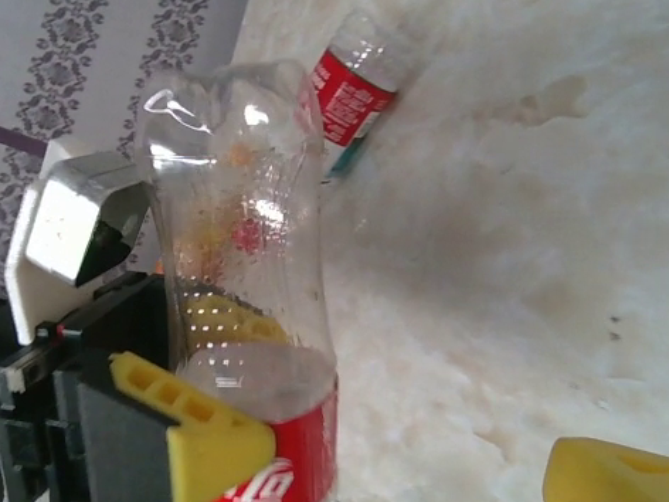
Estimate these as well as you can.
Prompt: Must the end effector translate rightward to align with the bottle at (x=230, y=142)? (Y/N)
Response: N

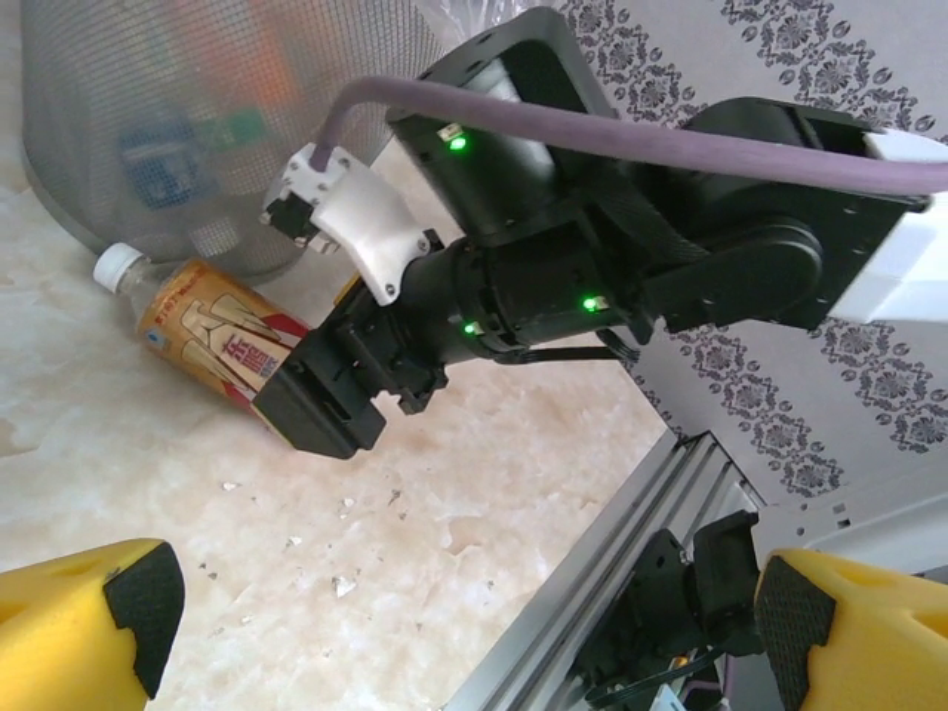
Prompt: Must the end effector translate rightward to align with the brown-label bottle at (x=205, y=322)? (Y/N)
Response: N

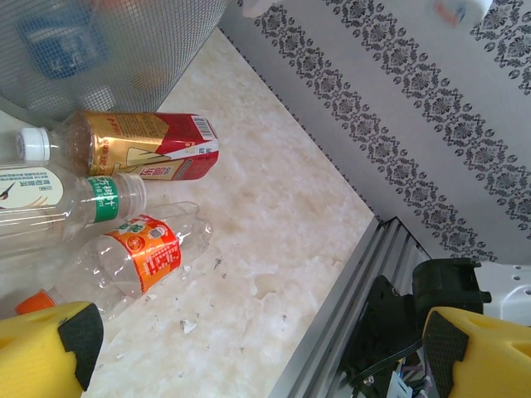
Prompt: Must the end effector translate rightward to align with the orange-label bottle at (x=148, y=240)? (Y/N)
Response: N

